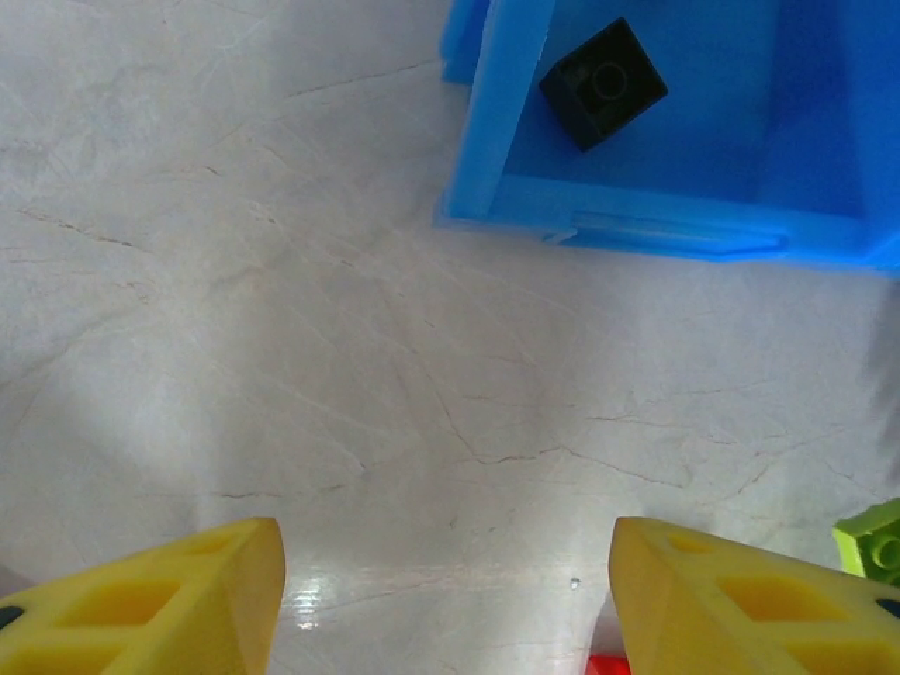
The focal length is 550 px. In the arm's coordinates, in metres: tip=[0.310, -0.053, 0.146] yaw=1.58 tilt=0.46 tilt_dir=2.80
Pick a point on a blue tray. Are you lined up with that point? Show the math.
Blue tray: at (492, 141)
Where the gripper would land: (390, 419)
Error right in the picture ≈ 0.021 m
Error up in the picture ≈ 0.084 m
Picture right, in the arm's axes = (cos(yaw), sin(yaw)) = (cos(1.58), sin(1.58)) = (-0.009, 1.000)
Picture up, in the arm's axes = (-sin(yaw), cos(yaw)) = (-1.000, -0.009)
Move = error right * picture right + error up * picture up = 0.021 * (-0.009, 1.000) + 0.084 * (-1.000, -0.009) = (-0.084, 0.020) m
Goal = tip + move = (0.310, -0.053) + (-0.084, 0.020) = (0.226, -0.033) m
Length of the move = sqrt((-0.084)^2 + 0.020^2) = 0.086 m
Lined up (within 0.02 m)? 0.086 >= 0.02, so no
